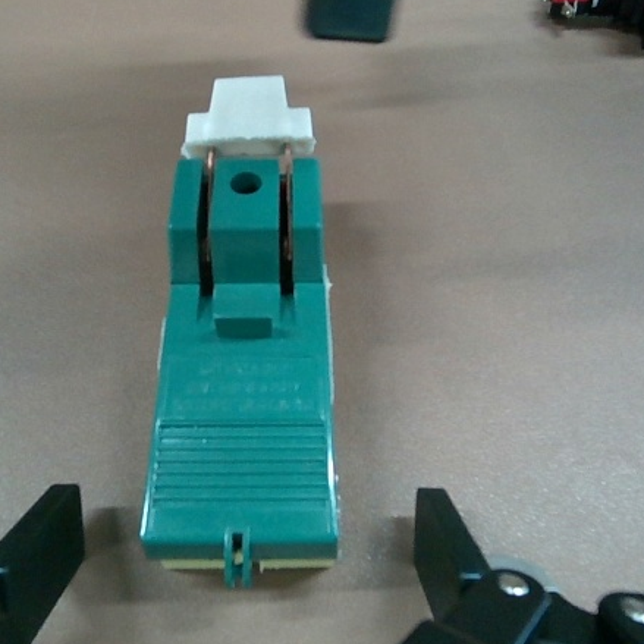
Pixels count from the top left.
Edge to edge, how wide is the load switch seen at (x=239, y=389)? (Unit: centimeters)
4.4 cm
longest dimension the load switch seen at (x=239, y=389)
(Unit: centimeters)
14.2 cm
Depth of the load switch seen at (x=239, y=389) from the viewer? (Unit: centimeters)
13.9 cm
